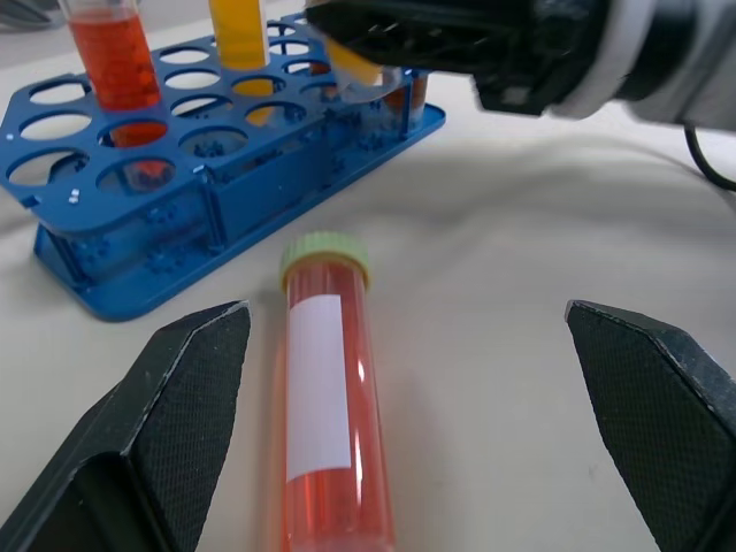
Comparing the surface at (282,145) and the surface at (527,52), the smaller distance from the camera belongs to the surface at (527,52).
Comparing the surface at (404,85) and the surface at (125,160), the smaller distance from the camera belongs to the surface at (125,160).
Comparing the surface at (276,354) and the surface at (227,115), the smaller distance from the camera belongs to the surface at (276,354).
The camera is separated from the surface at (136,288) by 18.4 cm.
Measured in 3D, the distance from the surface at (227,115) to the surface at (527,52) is 13.1 cm.
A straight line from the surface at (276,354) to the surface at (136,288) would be 6.7 cm long.
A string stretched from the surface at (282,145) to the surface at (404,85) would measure 9.2 cm.
